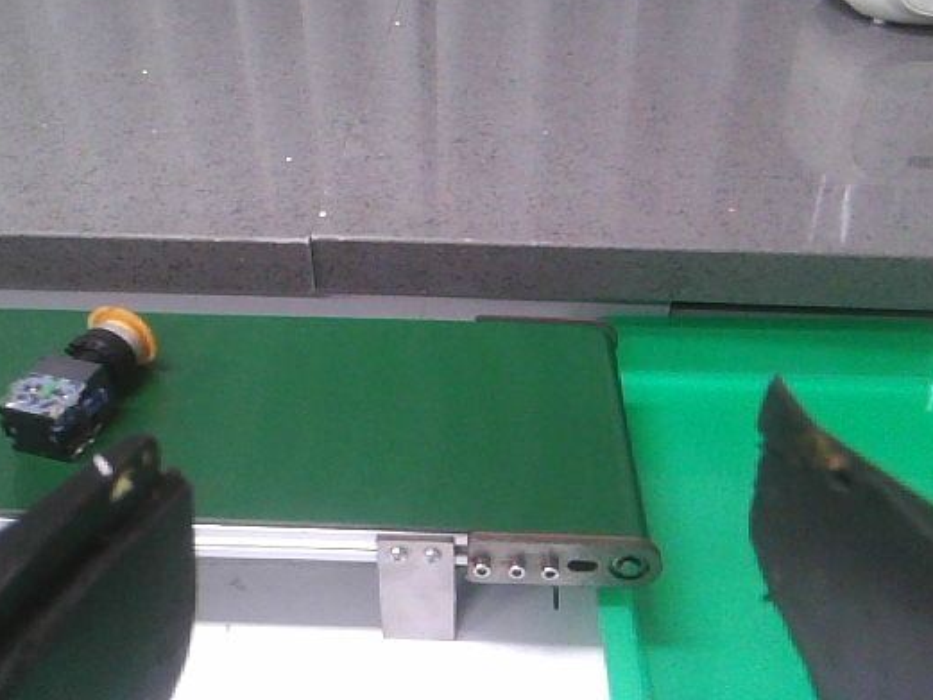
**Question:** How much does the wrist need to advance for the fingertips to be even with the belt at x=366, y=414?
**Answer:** 0.284 m

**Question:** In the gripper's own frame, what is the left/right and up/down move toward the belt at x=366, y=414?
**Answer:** left: 0.045 m, down: 0.160 m

